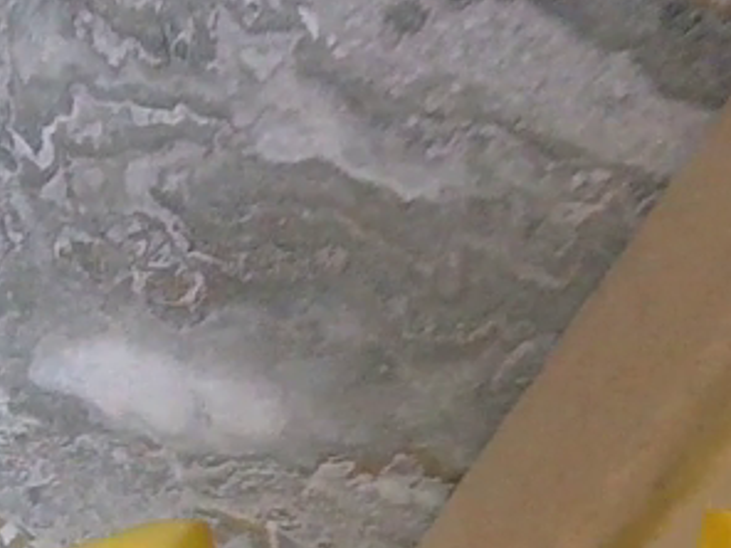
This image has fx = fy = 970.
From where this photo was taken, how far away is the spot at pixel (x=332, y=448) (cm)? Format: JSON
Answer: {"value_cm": 12.9}
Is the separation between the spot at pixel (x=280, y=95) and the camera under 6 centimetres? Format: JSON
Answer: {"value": false}
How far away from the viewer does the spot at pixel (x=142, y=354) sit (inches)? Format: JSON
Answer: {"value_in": 5.0}
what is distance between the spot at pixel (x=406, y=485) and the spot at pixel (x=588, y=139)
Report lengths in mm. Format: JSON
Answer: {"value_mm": 51}
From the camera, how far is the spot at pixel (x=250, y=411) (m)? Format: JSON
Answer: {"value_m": 0.129}
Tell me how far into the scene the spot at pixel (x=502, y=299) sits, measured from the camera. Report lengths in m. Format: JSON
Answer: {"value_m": 0.120}
